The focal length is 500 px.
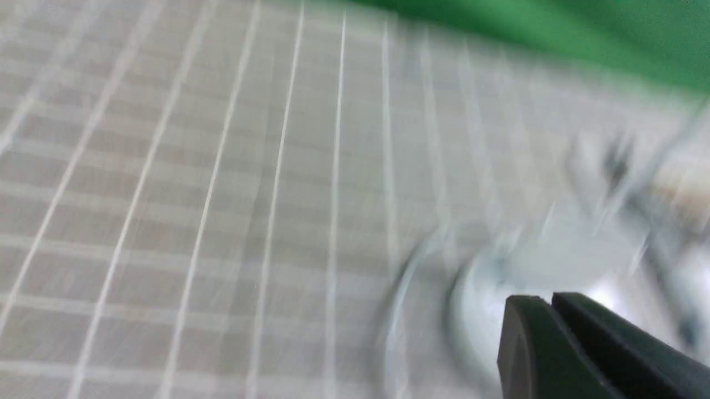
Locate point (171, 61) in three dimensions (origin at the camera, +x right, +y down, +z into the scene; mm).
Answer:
(-158, -123, 427)

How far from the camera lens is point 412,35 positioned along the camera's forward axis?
520 mm

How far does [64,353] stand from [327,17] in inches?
14.76

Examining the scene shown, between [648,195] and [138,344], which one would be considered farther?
[648,195]

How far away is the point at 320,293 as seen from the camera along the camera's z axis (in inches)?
13.70

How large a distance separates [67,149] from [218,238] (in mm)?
128

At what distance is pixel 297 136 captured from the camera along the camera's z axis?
0.415 meters

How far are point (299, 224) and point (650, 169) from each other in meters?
0.339

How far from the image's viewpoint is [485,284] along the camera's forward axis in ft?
1.136

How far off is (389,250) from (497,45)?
0.296m

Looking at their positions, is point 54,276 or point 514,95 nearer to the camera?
point 54,276

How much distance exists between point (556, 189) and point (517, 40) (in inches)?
7.76

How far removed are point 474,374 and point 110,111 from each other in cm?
33.1

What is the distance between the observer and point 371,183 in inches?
16.06

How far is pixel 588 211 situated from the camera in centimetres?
44.5

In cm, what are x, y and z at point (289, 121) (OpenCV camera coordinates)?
(-5.7, -7.1, 42.2)

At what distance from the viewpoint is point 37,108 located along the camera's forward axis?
0.373 metres

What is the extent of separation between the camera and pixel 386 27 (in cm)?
51.8

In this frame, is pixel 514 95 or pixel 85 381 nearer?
pixel 85 381

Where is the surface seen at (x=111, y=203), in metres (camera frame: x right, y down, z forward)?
(-0.170, -0.002, 0.348)

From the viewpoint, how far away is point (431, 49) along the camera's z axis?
0.515m
